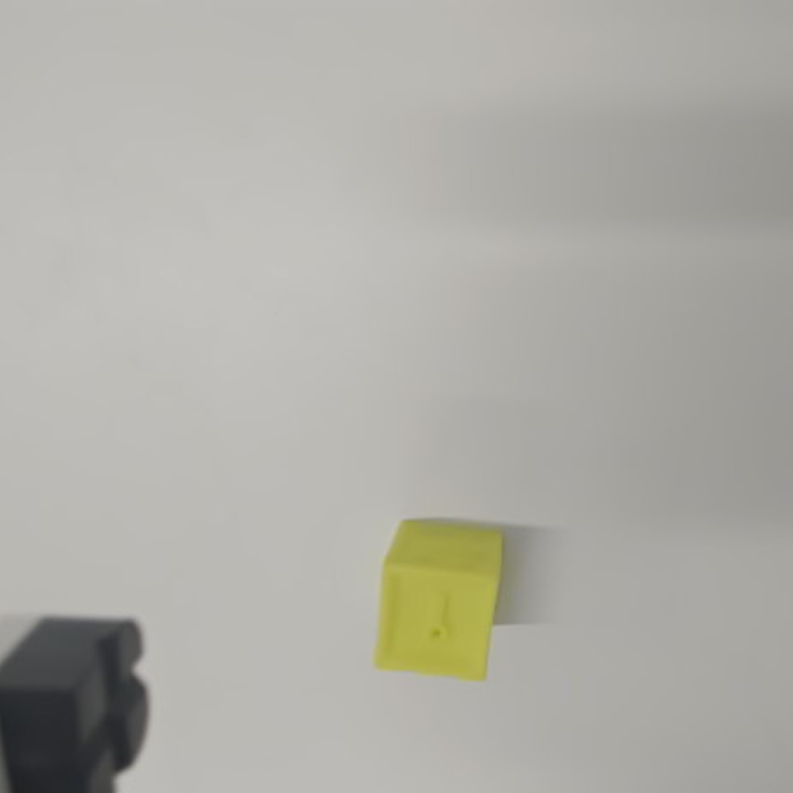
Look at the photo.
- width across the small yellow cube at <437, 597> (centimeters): 5.5
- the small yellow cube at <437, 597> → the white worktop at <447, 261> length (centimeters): 15.9
